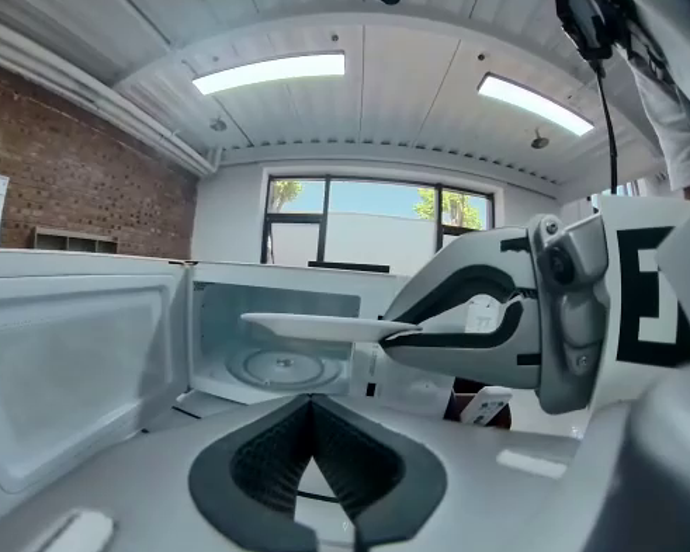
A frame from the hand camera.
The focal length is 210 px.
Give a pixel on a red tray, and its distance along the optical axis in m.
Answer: I can't tell, because I don't see any red tray.
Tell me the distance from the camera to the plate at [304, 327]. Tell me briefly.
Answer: Approximately 0.11 m.
